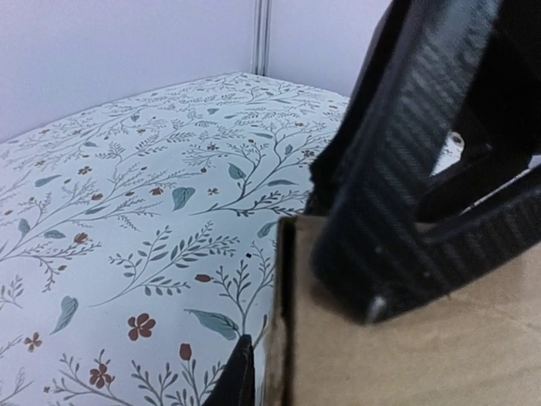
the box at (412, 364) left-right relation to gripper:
Right.
